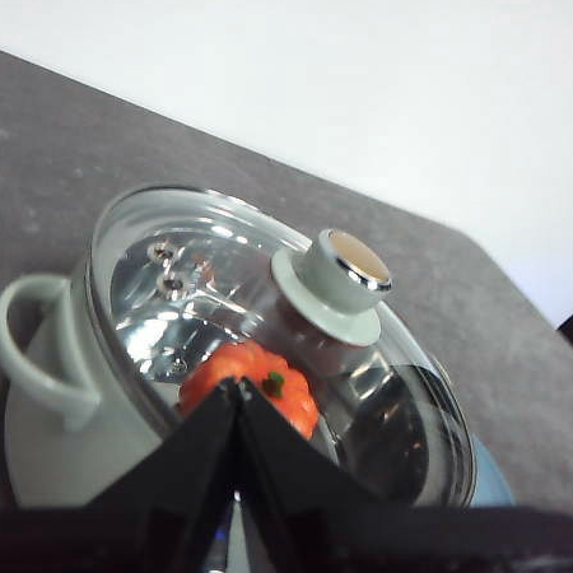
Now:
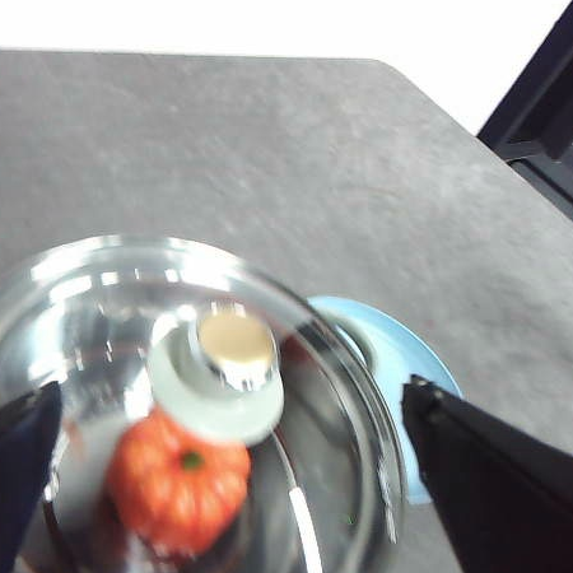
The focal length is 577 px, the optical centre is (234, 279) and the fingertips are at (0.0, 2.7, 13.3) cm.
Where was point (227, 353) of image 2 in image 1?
[351, 259]
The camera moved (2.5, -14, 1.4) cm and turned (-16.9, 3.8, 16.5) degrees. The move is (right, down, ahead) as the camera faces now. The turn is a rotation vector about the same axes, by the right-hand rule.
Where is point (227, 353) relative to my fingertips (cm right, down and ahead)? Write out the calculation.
Same point in image 1: (351, 259)
Lens distortion: small
Corrected for the turn = (351, 259) rotated by (16.9, -3.8, -16.5) degrees = (282, 56)
Parallax in y = 56 − 353 = -297 px
Pixels from centre = 56 − 279 = -223 px
Depth = (focal length × move down − pixels from centre × move ahead) ÷ parallax = (577 × (-14) − (-223) × 1.4) ÷ (-297) = (-8078 − (-312.2)) ÷ (-297) = -7765.8 ÷ (-297) = 26.1 cm
Right of the camera = (x − centre x) × depth ÷ focal length = (227 − 234) × 26.1 ÷ 577 = -0.3 cm
Down from the camera = (y − centre y) × depth ÷ focal length = (353 − 279) × 26.1 ÷ 577 = 3.3 cm
Offset = (right, down, depth) − fingertips = (-0.3, 3.3, 26.1) − (0.0, 2.7, 13.3) = (-0.3, 0.6, 12.8) cm
Between the fingers? no
